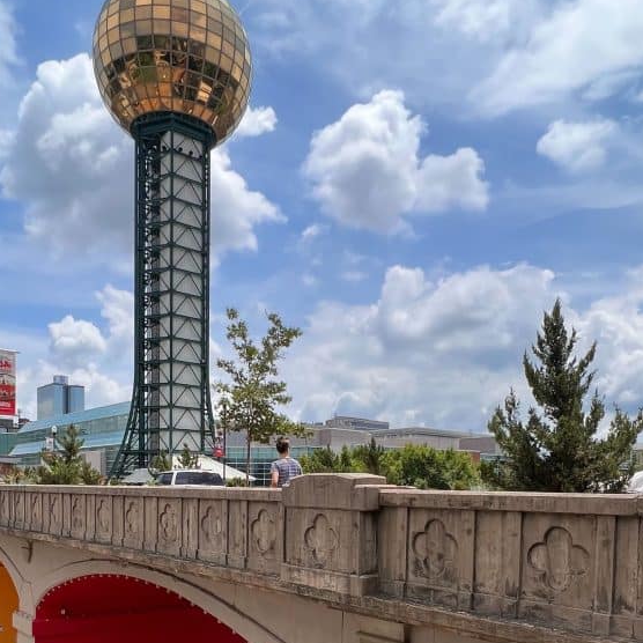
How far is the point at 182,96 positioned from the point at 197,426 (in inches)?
1131

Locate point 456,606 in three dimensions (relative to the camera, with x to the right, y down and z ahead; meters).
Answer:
(1.21, 2.55, 5.97)

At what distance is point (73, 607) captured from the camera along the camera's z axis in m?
18.2

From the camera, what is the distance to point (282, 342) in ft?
87.5

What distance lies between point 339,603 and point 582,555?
2.91 metres

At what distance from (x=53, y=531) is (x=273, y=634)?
25.2 feet

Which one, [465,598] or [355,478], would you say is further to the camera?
[355,478]

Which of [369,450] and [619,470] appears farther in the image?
[369,450]

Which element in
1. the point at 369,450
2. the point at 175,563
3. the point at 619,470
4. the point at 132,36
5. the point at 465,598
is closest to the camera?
the point at 465,598

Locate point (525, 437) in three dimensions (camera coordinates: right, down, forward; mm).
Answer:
(5386, 3072, 17637)

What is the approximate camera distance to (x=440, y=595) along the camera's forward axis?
617 centimetres

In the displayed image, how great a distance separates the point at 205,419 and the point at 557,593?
189 feet

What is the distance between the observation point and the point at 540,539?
536cm

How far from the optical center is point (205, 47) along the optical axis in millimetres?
58492

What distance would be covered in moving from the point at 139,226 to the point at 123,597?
46.2 meters

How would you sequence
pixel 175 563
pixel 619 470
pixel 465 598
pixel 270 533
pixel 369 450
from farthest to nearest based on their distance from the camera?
pixel 369 450, pixel 619 470, pixel 175 563, pixel 270 533, pixel 465 598

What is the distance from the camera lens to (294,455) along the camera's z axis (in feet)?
207

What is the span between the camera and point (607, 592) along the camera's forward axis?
16.0 ft

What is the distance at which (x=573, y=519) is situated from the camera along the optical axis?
5.14 metres

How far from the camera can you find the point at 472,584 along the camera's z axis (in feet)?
19.2

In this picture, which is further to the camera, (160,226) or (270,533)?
(160,226)

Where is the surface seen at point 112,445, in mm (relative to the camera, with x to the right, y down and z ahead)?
(-24526, 14687, 80023)

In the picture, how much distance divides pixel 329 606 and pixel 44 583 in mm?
11423
